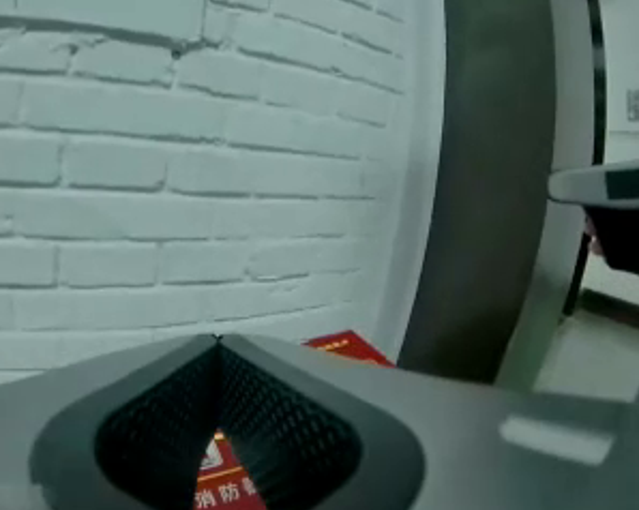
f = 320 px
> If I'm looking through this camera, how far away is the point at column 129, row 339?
The point at column 129, row 339 sits about 15.0 inches away.
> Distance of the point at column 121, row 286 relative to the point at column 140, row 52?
11.2 inches
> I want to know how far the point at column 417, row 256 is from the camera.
25.1 inches, roughly.
